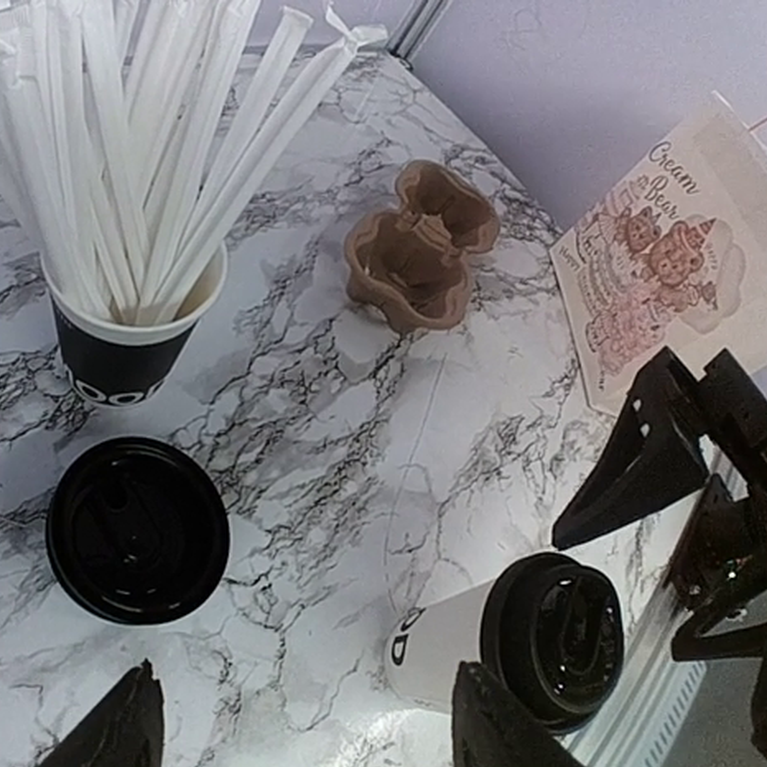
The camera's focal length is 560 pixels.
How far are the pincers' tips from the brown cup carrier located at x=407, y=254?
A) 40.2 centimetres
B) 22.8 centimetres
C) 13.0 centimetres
A) 40.2 centimetres

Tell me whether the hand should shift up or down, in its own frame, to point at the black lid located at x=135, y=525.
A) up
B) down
B) down

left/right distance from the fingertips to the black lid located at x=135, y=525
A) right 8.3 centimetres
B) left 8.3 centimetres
B) left 8.3 centimetres

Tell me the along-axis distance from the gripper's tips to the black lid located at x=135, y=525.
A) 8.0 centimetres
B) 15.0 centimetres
B) 15.0 centimetres

